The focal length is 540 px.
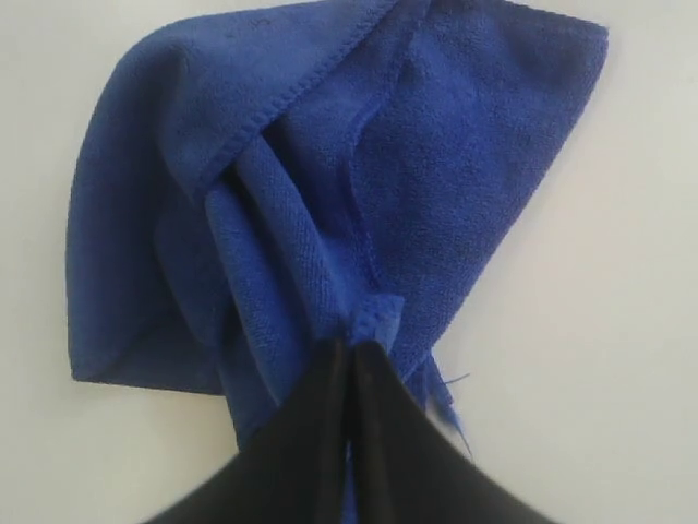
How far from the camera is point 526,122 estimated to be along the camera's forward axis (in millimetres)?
233

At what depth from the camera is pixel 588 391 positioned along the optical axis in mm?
215

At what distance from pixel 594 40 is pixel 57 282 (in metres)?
0.280

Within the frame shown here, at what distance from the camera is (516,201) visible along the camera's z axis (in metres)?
0.228

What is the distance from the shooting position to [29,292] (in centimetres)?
28.1

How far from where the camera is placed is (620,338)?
0.215 m

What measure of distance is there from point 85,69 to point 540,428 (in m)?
0.290

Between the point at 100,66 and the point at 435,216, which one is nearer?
the point at 435,216

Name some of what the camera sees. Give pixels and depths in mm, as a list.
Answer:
- towel [327, 165]: 205 mm

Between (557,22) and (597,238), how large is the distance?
9.6 cm

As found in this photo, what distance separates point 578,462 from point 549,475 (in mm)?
12

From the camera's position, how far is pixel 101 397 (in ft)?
0.858

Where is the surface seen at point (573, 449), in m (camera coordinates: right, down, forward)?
(0.088, 0.082, 0.212)

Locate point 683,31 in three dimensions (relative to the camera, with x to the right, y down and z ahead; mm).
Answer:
(143, -88, 230)

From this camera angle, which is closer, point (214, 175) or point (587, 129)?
point (214, 175)

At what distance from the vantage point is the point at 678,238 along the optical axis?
8.53 inches

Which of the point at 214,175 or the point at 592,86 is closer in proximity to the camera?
the point at 214,175

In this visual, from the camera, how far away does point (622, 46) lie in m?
0.235
